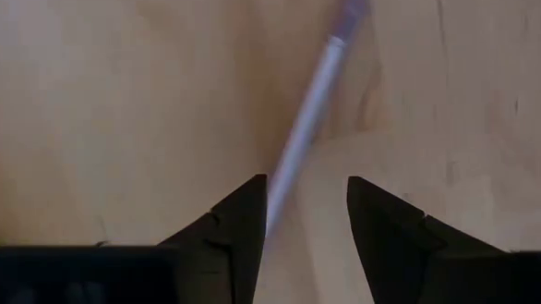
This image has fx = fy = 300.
### What's the approach-axis offset to the purple pen from the fingertips? Report lengths in mm. Use a full sentence.
Measured along the approach axis, the fingertips are short of the purple pen by 22 mm.

### Is the purple pen left or right of the robot hand? Use a full sentence.
For alignment with the purple pen, the direction of travel is left.

